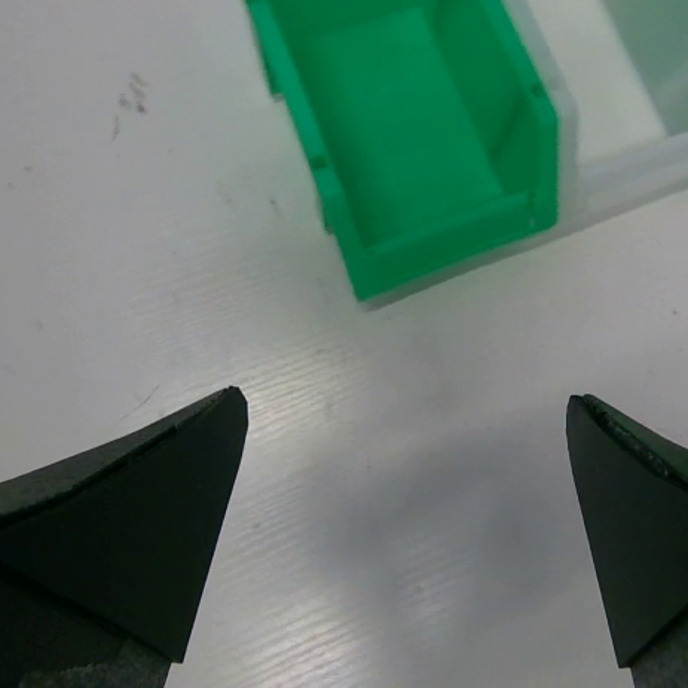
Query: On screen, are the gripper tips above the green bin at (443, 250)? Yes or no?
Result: No.
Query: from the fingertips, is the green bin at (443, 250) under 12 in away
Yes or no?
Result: Yes.
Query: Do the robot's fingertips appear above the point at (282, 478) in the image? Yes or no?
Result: Yes.
